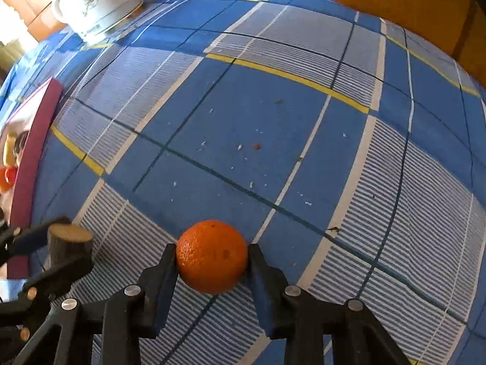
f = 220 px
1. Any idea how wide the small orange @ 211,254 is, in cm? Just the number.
3.6
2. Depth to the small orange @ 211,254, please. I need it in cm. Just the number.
9.8
